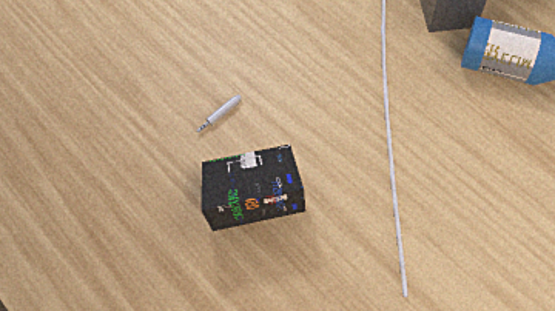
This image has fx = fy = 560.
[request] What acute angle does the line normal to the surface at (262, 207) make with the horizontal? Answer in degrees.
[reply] About 0°.
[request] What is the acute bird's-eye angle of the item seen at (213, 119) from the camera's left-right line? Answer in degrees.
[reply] About 44°.
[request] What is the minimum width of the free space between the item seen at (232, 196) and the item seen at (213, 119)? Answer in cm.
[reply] About 2.8 cm.
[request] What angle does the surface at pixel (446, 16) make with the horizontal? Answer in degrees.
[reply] About 90°.
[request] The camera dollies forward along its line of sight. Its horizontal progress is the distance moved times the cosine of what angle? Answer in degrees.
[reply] About 63°.
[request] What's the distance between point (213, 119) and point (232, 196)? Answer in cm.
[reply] About 10.0 cm.
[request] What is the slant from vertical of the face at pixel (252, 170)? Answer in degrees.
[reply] About 53°.
